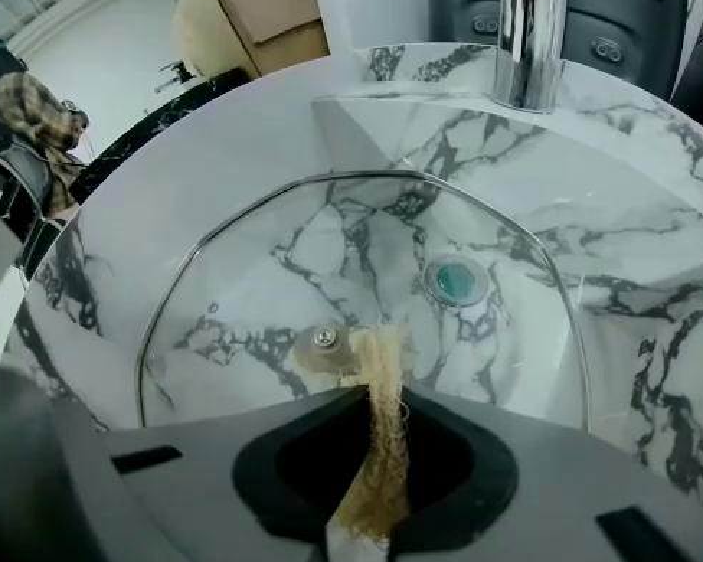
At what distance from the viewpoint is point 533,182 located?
0.107 m

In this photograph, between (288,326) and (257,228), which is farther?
(257,228)

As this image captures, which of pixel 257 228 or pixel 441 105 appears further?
pixel 257 228

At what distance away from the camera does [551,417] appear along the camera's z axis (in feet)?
0.333

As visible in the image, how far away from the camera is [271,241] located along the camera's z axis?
0.845 ft

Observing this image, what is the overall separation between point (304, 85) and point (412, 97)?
0.119m

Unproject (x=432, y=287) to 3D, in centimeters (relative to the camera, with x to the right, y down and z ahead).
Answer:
(7.2, 0.6, 18.4)

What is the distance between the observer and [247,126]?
169 millimetres

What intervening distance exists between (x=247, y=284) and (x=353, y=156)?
0.600ft

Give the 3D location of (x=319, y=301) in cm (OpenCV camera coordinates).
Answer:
(-3.0, 1.9, 20.3)

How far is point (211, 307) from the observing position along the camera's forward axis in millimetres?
227

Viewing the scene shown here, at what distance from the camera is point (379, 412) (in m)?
0.094

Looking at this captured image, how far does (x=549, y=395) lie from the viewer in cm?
10.9

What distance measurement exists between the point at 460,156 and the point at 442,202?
0.050 meters

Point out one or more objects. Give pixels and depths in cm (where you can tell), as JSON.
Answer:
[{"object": "round glass pot lid", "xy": [347, 296]}, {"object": "chrome tap", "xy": [532, 2]}, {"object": "marble sink", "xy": [664, 327]}, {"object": "green drain plug", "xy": [455, 284], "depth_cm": 18.0}]

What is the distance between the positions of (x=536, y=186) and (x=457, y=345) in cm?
12.9

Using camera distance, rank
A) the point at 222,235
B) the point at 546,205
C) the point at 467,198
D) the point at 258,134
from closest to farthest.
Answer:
the point at 546,205 → the point at 467,198 → the point at 258,134 → the point at 222,235

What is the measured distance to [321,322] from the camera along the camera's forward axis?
19.1 centimetres
